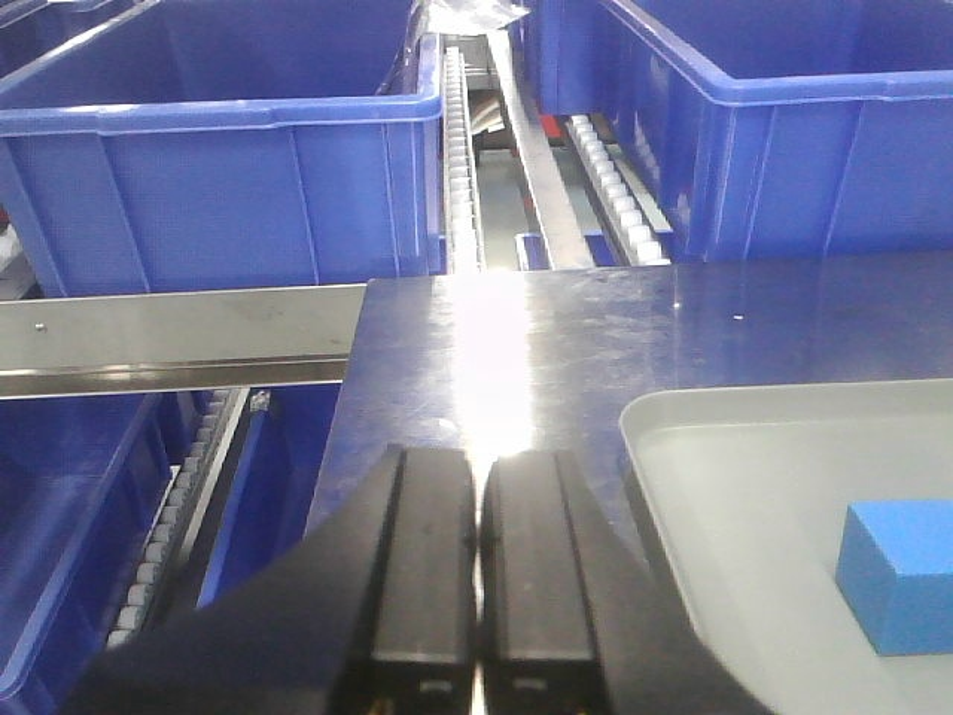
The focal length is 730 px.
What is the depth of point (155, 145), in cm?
52.5
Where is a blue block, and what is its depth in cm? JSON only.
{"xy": [898, 575], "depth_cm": 21.3}
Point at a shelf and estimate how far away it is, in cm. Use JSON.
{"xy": [164, 337], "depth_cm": 62.1}
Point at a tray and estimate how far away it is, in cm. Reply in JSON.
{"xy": [716, 462], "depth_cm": 35.1}
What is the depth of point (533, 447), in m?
0.376
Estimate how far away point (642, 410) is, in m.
0.371
